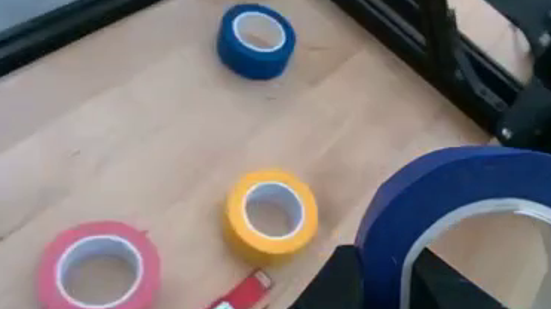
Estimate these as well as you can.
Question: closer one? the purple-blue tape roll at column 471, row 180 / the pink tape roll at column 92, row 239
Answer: The purple-blue tape roll

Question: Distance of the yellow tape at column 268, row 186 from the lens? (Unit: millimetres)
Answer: 326 millimetres

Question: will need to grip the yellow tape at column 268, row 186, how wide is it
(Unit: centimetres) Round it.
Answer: 6 centimetres

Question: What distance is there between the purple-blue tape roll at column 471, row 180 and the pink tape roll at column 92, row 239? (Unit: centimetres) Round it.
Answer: 23 centimetres

